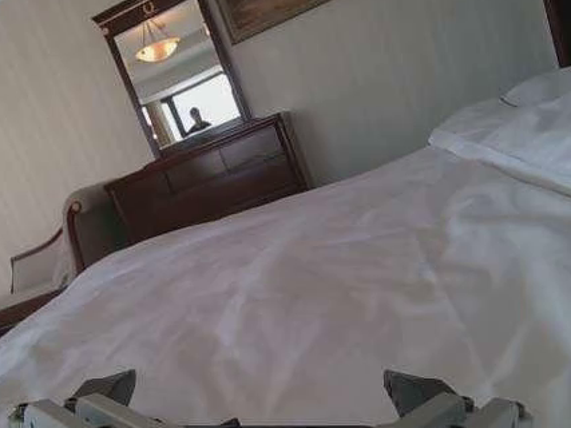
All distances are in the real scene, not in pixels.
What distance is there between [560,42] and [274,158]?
1.697m

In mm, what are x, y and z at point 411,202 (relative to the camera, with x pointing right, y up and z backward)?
(191, 15, -830)

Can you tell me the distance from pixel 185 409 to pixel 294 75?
122.64 inches

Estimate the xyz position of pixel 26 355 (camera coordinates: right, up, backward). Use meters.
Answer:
(-0.415, -0.225, -0.785)

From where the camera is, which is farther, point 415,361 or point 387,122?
point 387,122

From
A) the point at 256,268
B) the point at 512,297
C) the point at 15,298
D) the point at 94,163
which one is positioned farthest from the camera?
the point at 94,163

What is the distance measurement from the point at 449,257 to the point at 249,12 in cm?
305.8

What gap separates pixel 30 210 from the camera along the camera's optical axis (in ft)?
12.271

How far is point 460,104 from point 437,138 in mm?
2050

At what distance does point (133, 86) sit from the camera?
136.30 inches

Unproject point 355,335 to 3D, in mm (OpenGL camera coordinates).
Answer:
(66, -116, -499)

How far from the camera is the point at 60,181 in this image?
3.674 meters

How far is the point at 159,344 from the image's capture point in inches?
25.00

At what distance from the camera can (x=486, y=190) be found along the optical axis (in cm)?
75.6

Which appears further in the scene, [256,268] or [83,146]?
[83,146]

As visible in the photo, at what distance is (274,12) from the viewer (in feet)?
10.927

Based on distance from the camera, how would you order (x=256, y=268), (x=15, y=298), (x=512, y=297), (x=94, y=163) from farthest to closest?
(x=94, y=163) > (x=15, y=298) > (x=256, y=268) > (x=512, y=297)

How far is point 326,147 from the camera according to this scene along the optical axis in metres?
3.466

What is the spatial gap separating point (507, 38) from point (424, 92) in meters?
0.528

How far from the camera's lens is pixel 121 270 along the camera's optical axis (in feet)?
4.099

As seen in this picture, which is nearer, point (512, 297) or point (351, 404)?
point (351, 404)

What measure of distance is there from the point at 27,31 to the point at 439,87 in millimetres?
2709

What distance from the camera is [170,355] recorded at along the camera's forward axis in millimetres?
594
